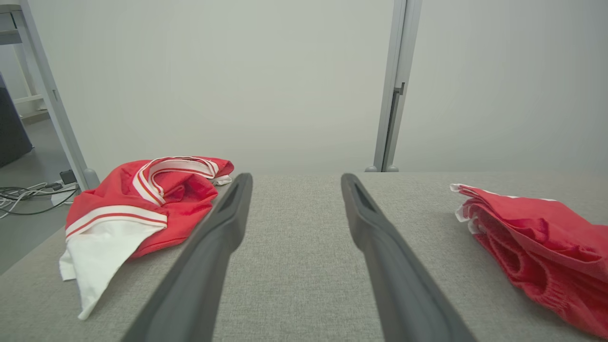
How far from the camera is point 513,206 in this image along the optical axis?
8.98 inches

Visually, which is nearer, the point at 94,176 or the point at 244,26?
the point at 244,26

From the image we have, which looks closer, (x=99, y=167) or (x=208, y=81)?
(x=208, y=81)

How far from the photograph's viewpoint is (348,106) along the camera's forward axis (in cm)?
67.4

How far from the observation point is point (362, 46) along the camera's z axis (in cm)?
60.5

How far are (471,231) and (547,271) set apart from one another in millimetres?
100

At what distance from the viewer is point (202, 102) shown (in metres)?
0.674

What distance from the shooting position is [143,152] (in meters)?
0.745

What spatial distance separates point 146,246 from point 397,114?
0.675 meters

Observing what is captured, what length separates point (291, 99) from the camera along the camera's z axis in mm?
666

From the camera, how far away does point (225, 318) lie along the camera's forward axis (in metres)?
0.203

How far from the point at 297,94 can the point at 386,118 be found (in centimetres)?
27.7

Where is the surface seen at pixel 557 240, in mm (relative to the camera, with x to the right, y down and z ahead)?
(206, 59, 175)

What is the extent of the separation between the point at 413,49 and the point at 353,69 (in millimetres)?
167

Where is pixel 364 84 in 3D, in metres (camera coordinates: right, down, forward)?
(0.175, -0.230, 0.646)

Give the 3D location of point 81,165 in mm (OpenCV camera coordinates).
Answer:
(-774, -5, 786)

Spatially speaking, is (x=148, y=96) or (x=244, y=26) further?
(x=148, y=96)

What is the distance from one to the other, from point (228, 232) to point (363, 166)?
28.16 inches

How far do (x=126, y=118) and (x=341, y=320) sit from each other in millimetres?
809

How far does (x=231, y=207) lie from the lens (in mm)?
82

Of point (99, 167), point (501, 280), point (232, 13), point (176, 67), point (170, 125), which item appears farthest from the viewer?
point (99, 167)

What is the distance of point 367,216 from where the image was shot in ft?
0.263

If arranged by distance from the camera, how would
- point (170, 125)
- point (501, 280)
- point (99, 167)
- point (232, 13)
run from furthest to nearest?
1. point (99, 167)
2. point (170, 125)
3. point (232, 13)
4. point (501, 280)
